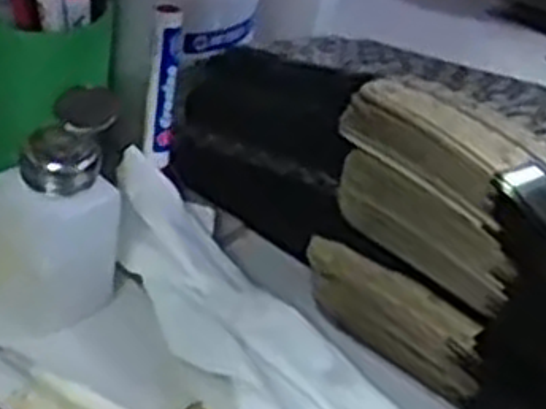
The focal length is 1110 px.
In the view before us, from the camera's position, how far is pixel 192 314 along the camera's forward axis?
0.610 metres

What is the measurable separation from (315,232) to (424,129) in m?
0.106

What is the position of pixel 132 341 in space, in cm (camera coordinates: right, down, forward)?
(-7.5, 7.3, 59.4)

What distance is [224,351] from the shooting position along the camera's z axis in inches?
23.20

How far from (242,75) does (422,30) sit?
0.411 metres

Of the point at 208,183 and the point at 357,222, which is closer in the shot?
the point at 357,222

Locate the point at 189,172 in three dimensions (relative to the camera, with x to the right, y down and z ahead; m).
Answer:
(-0.051, -0.020, 0.689)

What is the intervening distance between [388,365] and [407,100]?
142 mm

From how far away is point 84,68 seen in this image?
2.178 feet

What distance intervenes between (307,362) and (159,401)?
8.2 cm

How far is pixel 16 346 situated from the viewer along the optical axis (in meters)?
0.579

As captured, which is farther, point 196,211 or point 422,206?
point 196,211

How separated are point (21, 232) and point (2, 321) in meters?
0.050

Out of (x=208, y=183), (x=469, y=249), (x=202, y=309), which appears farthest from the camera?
(x=208, y=183)

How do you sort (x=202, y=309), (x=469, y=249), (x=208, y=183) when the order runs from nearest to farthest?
(x=469, y=249)
(x=202, y=309)
(x=208, y=183)

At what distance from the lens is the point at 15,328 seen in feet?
1.921

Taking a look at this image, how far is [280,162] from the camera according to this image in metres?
0.644

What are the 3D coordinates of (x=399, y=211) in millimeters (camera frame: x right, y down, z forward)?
(60, 3, 567)

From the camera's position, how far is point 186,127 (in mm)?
683

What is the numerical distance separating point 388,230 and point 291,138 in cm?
9.5

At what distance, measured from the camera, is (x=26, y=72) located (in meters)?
0.651

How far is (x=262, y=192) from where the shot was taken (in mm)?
653

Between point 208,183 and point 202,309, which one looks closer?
point 202,309
